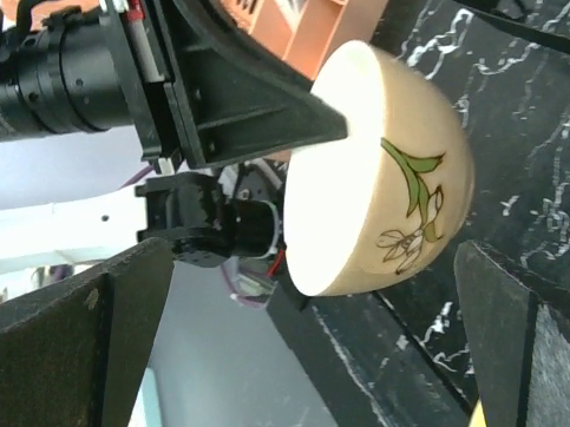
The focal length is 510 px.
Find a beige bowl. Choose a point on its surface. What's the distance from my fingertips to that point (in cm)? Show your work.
Where the fingertips would meet: at (310, 250), depth ≈ 14.9 cm
Beige bowl: at (379, 184), depth ≈ 18.6 cm
Forward = object depth - fingertip depth = 18.6 - 14.9 = 3.7 cm
Right of the fingertips ≈ 2.3 cm
Down from the fingertips ≈ -1.9 cm
Distance = √(forward² + right² + down²) = √(3.7² + 2.3² + (-1.9)²) = 4.8 cm
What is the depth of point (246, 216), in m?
0.528
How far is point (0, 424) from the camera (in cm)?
7.3
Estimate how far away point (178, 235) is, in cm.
46.6
